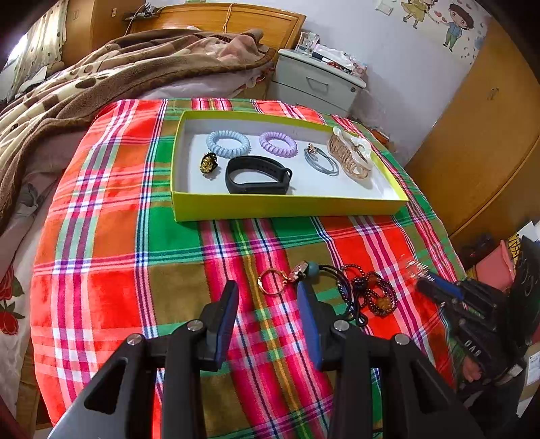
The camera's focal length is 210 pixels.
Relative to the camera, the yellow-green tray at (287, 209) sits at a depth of 0.181m.
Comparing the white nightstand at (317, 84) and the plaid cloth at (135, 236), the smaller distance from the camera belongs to the plaid cloth.
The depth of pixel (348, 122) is 0.410m.
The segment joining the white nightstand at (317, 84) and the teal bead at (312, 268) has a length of 0.885m.
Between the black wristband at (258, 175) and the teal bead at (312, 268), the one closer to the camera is the teal bead.
